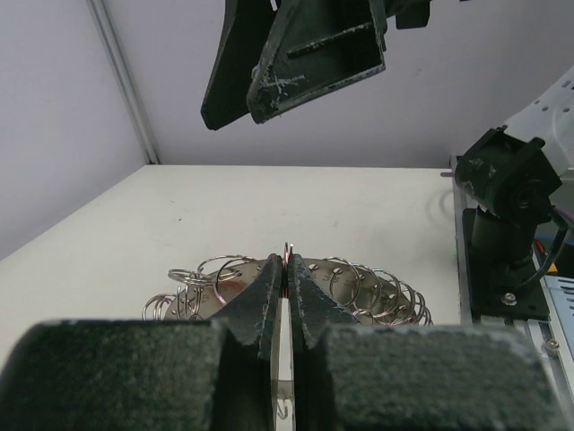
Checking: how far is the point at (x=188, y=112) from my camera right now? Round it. 33 inches.
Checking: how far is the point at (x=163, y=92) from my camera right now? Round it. 32 inches.
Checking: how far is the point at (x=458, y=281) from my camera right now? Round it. 16 inches.
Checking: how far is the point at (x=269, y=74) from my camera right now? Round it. 6 inches.
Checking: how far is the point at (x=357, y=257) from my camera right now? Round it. 18 inches.
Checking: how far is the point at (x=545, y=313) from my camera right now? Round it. 14 inches.
